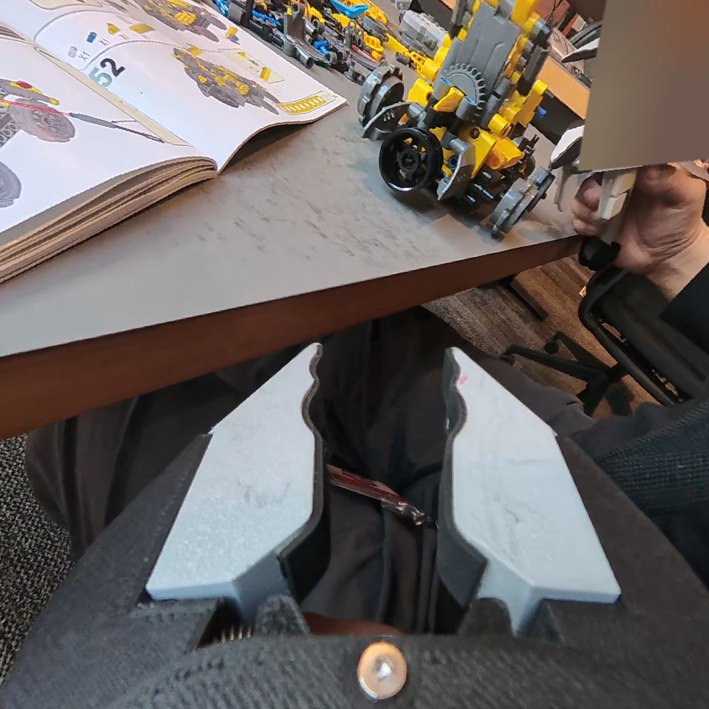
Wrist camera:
What's the camera depth reading for point (621, 616)? Answer: 5 centimetres, roughly.
Now find how far point (621, 616) is from point (460, 328). Answer: They're about 147 centimetres apart.
What is the distance between the camera and point (379, 562)? Answer: Estimated at 19 centimetres.
Find which of point (10, 285) and point (460, 328) lies farther from the camera. Answer: Probably point (460, 328).
Need to know the nearer one: point (168, 422) or point (93, 373). Answer: Looks like point (93, 373).
At what distance from the camera does point (507, 317) appear? Answer: Depth: 169 centimetres.
Not the pixel distance, the real one: how far is point (379, 562) from point (507, 317)? Answer: roughly 166 centimetres
